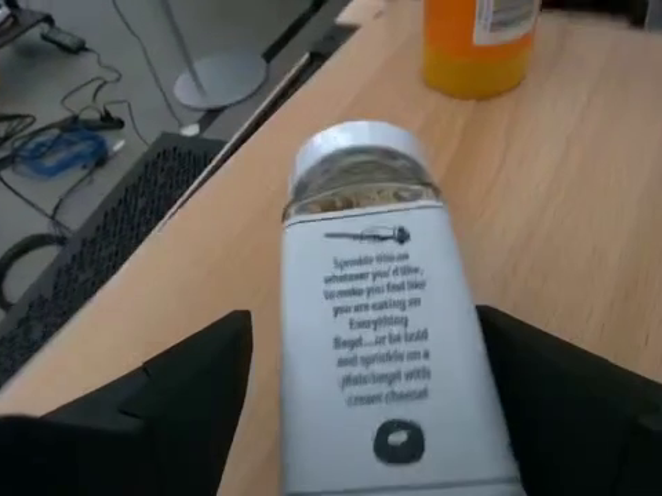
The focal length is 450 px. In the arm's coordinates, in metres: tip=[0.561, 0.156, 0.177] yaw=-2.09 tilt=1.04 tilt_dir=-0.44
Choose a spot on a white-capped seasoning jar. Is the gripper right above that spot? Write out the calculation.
White-capped seasoning jar: at (379, 324)
Spot straight below the gripper: (366, 330)
Gap right in the image ≈ 0.004 m
Gap up in the image ≈ -0.008 m
Image right, in the arm's axes = (cos(yaw), sin(yaw)) = (cos(-2.09), sin(-2.09)) = (-0.496, -0.868)
Image up, in the arm's axes = (-sin(yaw), cos(yaw)) = (0.868, -0.496)
Move = gap right * image right + gap up * image up = 0.004 * (-0.496, -0.868) + (-0.008) * (0.868, -0.496) = (-0.009, 0.000) m
Target = tip + move = (0.561, 0.156) + (-0.009, 0.000) = (0.552, 0.156) m
Length of the move = sqrt((-0.009)^2 + 0.000^2) = 0.009 m
Lined up (within 0.02 m)? 0.009 < 0.02, so yes
